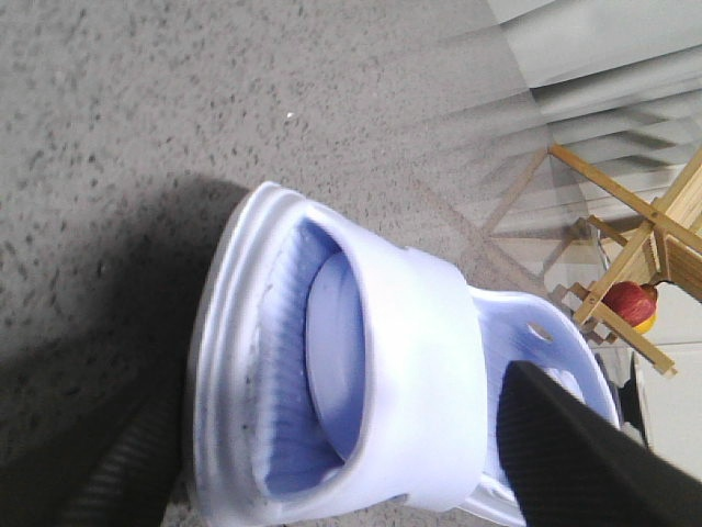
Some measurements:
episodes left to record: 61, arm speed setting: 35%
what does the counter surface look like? grey with dark speckles
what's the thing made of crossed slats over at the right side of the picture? it's a wooden rack or stand.
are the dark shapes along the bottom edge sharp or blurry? they're blurry and out of focus.
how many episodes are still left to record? there are 61 episodes left to record.
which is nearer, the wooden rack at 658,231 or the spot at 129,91 the spot at 129,91
